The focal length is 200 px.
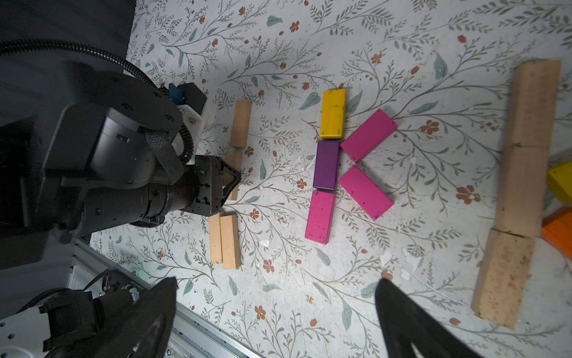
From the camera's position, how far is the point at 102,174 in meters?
0.130

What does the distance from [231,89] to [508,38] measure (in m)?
0.362

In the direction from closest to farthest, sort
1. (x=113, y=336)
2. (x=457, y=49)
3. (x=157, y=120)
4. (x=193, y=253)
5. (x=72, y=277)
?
(x=113, y=336), (x=157, y=120), (x=457, y=49), (x=193, y=253), (x=72, y=277)

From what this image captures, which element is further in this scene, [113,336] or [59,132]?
[59,132]

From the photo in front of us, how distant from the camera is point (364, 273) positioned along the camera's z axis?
24.1 centimetres

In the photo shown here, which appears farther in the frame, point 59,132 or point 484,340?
point 484,340

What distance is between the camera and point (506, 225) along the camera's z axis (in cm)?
18.3

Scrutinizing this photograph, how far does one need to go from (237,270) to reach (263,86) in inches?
11.18

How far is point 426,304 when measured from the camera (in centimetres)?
21.2

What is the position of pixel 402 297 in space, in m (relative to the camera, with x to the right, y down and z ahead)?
(0.049, 0.044, 0.078)

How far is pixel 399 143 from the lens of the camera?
0.240 m

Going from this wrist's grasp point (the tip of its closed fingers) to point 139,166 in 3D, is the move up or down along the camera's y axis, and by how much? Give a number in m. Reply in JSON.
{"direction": "up", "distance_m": 0.056}

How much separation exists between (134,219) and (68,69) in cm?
11.5

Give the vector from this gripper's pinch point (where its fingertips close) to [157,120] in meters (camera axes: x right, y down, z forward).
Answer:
(-0.080, -0.085, 0.038)

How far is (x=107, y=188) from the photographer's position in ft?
0.505

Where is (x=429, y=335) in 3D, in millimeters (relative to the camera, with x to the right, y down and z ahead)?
(48, 47, 63)

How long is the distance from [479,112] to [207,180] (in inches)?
11.90

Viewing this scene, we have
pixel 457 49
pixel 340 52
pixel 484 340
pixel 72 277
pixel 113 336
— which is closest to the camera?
pixel 113 336

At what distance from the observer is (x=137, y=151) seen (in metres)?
0.128

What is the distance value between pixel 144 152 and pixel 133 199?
0.205ft

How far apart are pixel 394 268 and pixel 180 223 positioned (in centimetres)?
35.9

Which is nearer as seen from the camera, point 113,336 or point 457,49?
point 113,336

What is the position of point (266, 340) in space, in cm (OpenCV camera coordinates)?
(-1.5, 22.0, 28.6)

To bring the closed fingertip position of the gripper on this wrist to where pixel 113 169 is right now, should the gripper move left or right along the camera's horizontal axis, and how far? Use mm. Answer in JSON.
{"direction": "left", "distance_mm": 106}

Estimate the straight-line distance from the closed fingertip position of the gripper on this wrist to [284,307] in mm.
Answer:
221

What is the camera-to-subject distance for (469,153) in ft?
0.692

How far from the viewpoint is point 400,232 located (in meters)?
0.230
